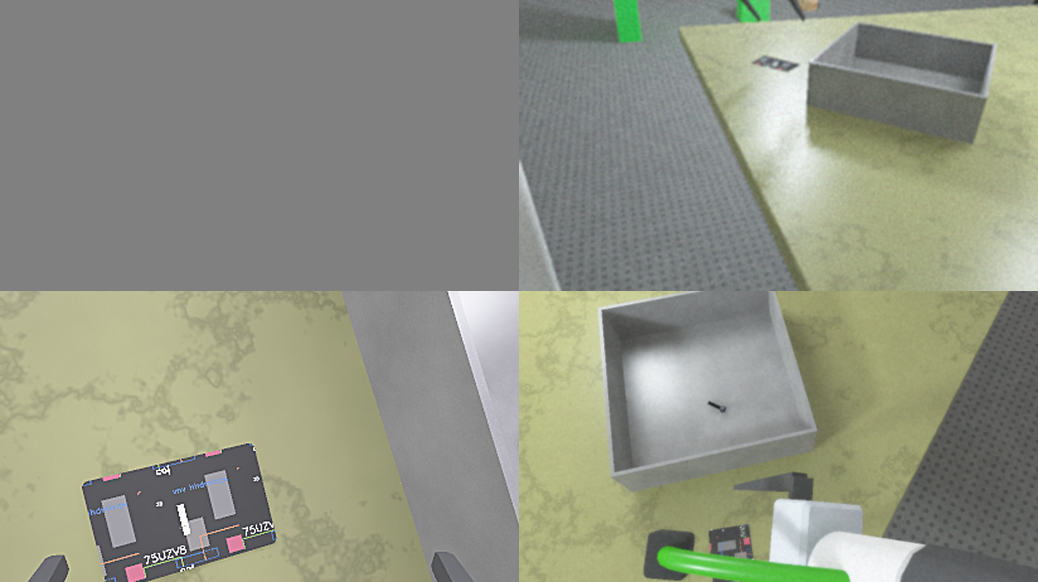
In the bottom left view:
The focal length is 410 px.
Depth of the surface at x=116, y=343 from the viewer? In mm, please. 204mm.
Where along the depth axis is the surface at x=131, y=353, counting from the camera? In mm, please. 206mm.
When you look at this picture and think about how far things are from the camera, which would you say is nearer, the card seen at x=177, y=516 or the surface at x=335, y=319? The card seen at x=177, y=516.
So how far away from us is the surface at x=81, y=337 in this picture? In mm, please. 201mm.
